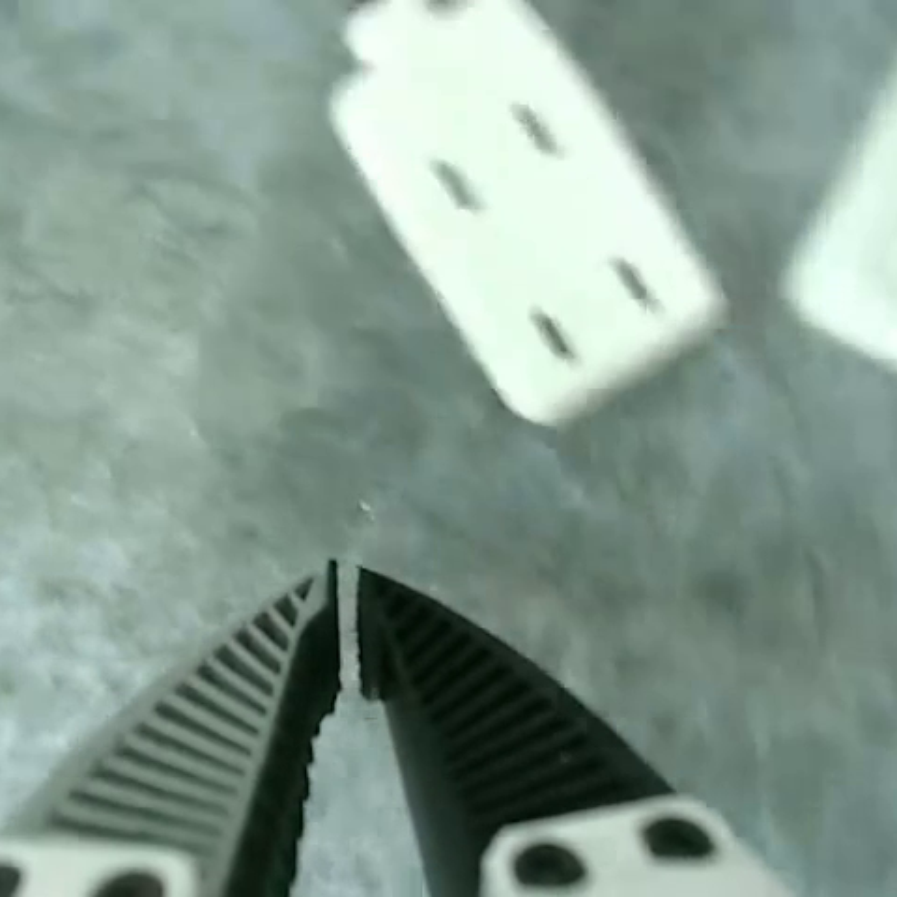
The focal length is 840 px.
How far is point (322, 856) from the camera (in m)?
0.14
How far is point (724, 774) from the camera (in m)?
0.13
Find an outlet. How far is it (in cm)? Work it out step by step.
Position in the image: (522, 208)
Edge pixels: (409, 253), (607, 126)
Size in pixels = √((607 - 409)² + (253 - 126)²) = 235 px
Real size ≈ 2.9 cm
Distance = focal length · real size / size in pixels = 840 · 2.9 / 235 = 10.4 cm
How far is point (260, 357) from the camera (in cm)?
12.9
